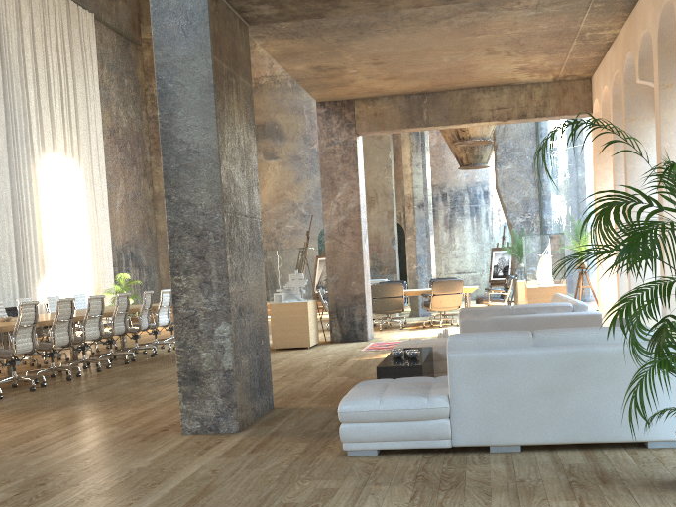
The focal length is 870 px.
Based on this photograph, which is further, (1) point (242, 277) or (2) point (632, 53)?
(2) point (632, 53)

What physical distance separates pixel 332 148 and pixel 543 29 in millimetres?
4498

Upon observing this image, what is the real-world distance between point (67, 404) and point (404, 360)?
11.6ft

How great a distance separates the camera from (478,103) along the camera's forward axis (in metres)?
13.8

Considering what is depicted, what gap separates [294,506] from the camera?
4230mm

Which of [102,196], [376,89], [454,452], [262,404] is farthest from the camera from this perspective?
[102,196]

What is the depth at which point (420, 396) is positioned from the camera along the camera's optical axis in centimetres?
528

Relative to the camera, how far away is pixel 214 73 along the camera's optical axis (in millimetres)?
6469

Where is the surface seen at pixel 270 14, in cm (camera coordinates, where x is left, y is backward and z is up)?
(55, -729, 192)

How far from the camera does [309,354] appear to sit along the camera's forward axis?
12.4 metres

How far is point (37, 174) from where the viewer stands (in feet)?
68.8

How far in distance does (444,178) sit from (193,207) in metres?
21.2

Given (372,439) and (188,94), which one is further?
(188,94)

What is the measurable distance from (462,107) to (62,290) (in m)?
12.3

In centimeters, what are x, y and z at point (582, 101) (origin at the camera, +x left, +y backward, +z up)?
(-373, -1351, 230)

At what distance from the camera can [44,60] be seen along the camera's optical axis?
21.9 m

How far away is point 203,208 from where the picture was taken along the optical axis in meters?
6.46

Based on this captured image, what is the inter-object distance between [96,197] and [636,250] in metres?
21.7

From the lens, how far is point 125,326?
42.3 ft

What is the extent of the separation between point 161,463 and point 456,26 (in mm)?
6610

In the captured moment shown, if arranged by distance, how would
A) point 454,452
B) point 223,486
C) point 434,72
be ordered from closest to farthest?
point 223,486
point 454,452
point 434,72

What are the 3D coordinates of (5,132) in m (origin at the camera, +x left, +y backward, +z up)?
(7.37, -19.80, 2.66)

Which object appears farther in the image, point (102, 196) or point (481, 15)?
point (102, 196)
